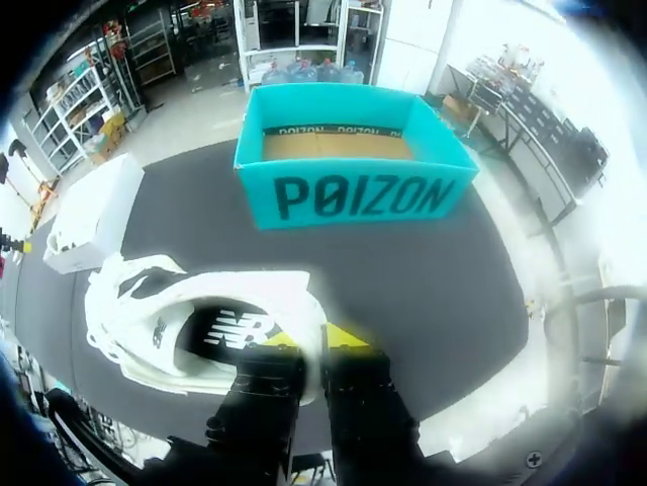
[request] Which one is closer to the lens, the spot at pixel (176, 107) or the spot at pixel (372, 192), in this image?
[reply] The spot at pixel (372, 192)
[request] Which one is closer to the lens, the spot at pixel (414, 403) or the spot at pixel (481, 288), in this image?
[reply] The spot at pixel (414, 403)
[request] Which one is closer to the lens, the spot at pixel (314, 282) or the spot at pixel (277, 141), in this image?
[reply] The spot at pixel (314, 282)
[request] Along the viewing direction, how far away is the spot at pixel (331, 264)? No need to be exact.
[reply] 0.36 metres
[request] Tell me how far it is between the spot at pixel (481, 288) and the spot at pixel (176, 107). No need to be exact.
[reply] 3.57 metres
